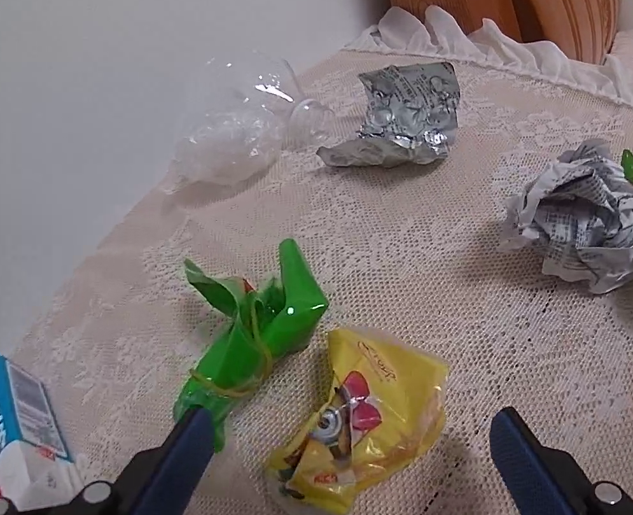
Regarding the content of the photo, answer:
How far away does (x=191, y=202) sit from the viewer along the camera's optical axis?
26.7 centimetres

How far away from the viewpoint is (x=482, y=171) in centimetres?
20.6

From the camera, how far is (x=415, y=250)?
0.182 metres

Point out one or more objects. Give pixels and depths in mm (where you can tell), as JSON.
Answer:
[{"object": "crumpled yellow wrapper", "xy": [357, 445], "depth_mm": 102}, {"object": "clear plastic bottle", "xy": [237, 128]}, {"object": "silver foil wrapper", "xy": [402, 115], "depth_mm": 249}, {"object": "blue milk carton", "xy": [8, 440]}, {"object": "crumpled paper ball", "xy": [580, 224], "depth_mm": 127}, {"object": "rubber band", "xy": [268, 363]}]

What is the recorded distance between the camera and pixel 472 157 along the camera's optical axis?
0.217m

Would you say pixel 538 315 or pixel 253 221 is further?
pixel 253 221

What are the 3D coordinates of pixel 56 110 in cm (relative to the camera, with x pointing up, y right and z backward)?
(11.1, -18.5, -22.0)

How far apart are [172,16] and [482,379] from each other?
32.2 cm

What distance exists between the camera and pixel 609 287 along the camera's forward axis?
0.131m

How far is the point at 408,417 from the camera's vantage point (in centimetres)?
10.6

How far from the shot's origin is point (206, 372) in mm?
127

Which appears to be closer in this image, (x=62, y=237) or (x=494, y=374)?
(x=494, y=374)

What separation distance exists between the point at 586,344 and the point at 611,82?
25.4 centimetres

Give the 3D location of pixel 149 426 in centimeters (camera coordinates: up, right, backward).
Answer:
(-7.6, -8.1, -16.1)

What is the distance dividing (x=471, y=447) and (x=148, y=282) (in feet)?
0.651

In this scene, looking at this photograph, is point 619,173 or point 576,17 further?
point 576,17

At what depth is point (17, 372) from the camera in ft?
0.584

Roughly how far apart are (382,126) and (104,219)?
8.63 inches
